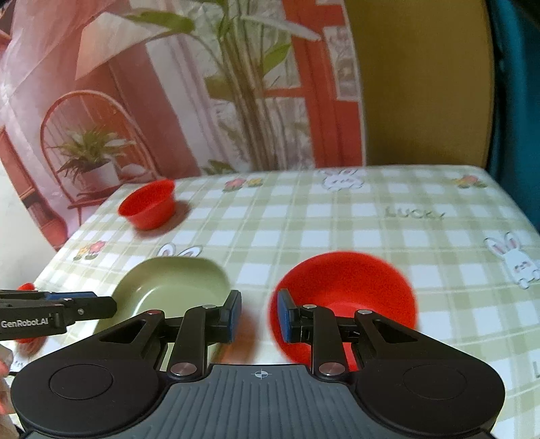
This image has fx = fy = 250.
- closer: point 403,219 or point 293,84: point 403,219
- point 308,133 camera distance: 48.0 centimetres
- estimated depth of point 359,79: 38.0 centimetres
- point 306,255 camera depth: 30.4 centimetres
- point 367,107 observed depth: 41.3 centimetres
